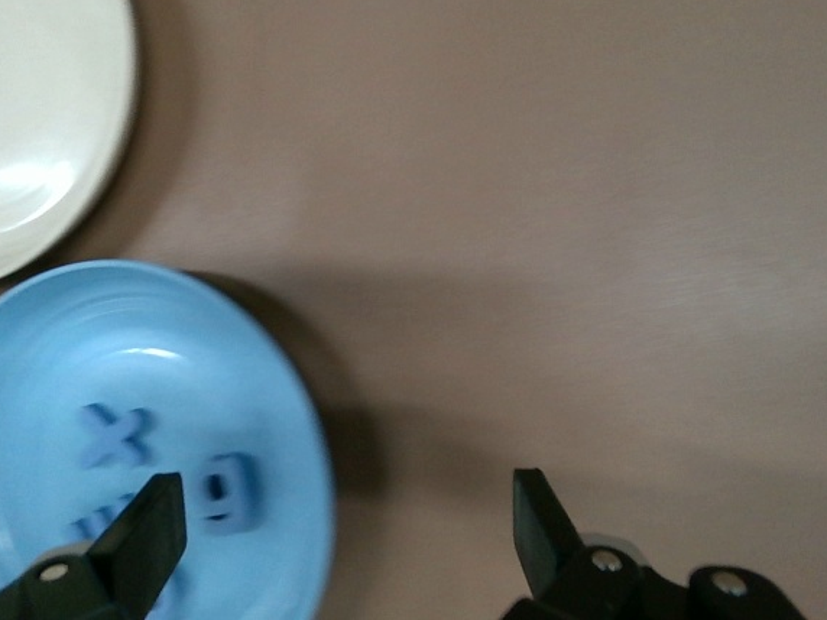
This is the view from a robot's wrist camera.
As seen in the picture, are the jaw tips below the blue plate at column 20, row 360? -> Yes.
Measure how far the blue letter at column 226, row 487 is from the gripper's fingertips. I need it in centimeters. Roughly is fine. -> It's 10 cm.
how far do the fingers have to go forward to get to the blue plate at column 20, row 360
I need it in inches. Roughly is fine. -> The blue plate at column 20, row 360 is 4 in ahead.
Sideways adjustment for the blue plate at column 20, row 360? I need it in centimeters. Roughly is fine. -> It's 16 cm left.
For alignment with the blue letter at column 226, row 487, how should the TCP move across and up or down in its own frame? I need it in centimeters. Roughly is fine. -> You'd move 6 cm left and 4 cm down.
